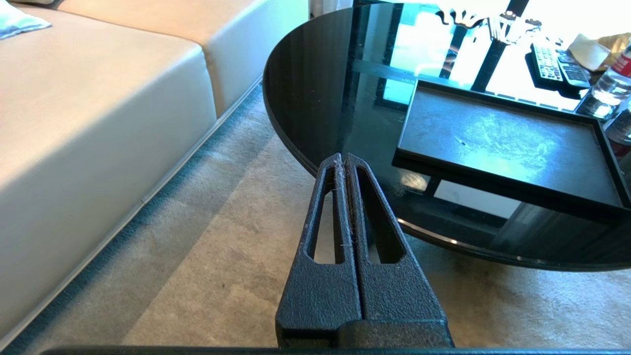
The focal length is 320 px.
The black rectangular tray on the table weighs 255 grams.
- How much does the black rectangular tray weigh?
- 255 grams
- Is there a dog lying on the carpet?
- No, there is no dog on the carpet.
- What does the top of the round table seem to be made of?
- Dark, glossy glass
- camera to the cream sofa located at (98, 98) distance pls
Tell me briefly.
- Around 661 mm.
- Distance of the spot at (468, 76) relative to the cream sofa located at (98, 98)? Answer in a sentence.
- The distance is about 819 mm.
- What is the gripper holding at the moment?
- The gripper isn't holding anything; its fingers are closed together and empty.
